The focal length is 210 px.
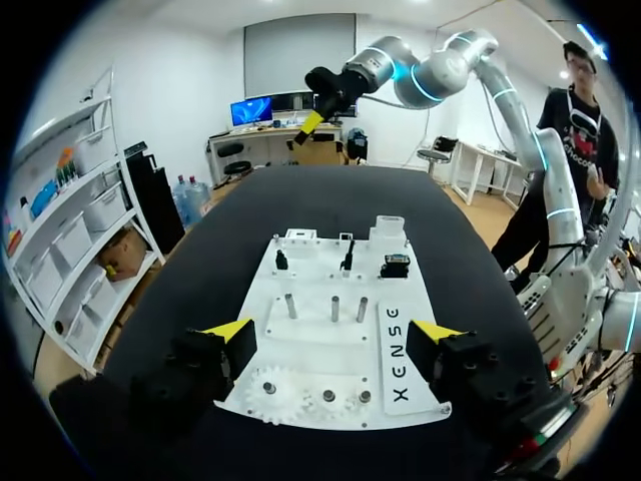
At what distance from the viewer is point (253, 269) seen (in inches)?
12.83

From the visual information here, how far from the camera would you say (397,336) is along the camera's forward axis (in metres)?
0.223

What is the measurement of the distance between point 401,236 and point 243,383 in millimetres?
308

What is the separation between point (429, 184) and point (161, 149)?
227.4 cm

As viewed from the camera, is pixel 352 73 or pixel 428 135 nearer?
pixel 352 73

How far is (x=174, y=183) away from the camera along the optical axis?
1715 millimetres

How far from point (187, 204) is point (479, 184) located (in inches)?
144.91

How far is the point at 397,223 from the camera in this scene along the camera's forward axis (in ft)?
1.062

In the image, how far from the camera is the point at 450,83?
255 mm

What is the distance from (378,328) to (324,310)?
0.070 m

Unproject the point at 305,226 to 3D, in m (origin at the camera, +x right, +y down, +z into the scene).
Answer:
(-0.049, -0.037, 0.427)

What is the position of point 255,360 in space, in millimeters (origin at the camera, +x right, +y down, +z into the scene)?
(-82, 127, 198)

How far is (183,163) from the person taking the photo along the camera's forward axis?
70.75 inches

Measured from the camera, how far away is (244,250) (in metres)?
0.367

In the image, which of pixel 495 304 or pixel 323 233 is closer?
pixel 495 304

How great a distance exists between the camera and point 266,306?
26.2 cm

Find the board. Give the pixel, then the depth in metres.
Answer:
(318, 342), 0.219 metres

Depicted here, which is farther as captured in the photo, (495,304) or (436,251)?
(436,251)
